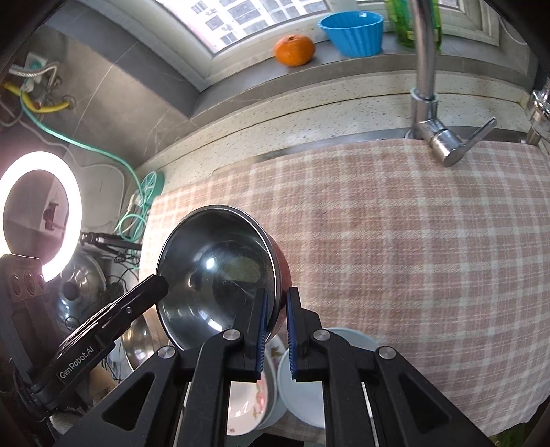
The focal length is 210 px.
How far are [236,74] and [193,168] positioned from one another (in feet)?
0.837

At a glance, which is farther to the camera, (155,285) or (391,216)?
(391,216)

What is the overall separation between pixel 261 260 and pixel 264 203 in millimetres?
170

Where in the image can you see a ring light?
(41,213)

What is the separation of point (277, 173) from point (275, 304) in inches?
9.59

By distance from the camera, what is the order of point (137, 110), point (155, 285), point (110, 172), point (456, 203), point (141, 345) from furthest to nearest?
point (110, 172)
point (137, 110)
point (141, 345)
point (456, 203)
point (155, 285)

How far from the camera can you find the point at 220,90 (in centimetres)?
38.5

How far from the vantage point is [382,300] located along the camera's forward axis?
0.205 metres

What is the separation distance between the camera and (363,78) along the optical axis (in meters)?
0.271

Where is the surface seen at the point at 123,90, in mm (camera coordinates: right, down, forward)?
(-325, -315, 278)

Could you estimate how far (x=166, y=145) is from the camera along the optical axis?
49.2 centimetres

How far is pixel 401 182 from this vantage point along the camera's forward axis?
8.77 inches

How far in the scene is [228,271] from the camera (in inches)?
6.45

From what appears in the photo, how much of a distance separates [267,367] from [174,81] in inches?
22.57

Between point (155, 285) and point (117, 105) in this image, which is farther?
point (117, 105)

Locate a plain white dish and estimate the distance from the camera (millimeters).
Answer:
[305,400], 169 millimeters

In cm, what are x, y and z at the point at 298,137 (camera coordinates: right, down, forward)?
(4.1, -18.6, 35.5)

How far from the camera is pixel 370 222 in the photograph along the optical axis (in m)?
0.231

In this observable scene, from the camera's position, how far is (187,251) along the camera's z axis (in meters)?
0.164
